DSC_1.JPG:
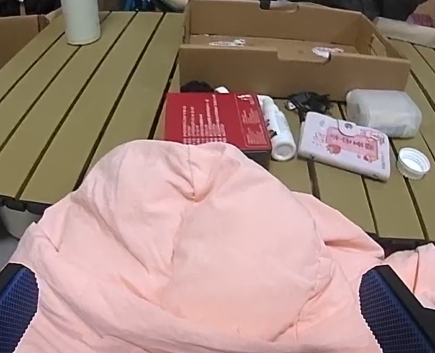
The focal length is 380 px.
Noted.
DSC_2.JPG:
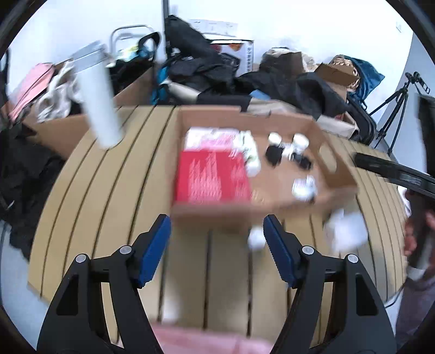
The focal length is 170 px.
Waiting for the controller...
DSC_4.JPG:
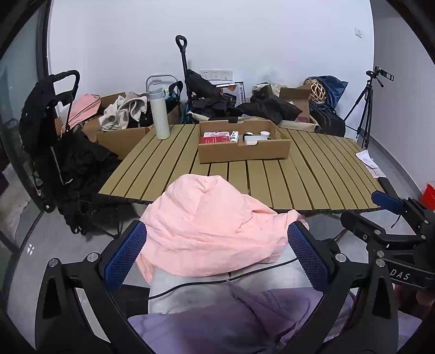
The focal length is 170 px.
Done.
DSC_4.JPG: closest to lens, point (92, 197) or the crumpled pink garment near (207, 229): crumpled pink garment near (207, 229)
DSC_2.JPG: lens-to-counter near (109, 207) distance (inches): 9.2
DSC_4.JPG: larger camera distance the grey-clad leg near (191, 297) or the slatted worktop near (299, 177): slatted worktop
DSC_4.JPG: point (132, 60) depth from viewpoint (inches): 41.4
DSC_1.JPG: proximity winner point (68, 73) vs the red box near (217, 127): red box near (217, 127)
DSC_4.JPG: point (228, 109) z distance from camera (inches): 35.4
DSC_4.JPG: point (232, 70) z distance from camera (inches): 43.5
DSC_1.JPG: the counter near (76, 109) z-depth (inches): 17.9
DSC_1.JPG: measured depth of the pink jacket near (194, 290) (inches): 8.7
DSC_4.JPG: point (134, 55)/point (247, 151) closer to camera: point (247, 151)
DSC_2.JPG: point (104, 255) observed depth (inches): 7.3
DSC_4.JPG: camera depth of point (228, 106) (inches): 35.7
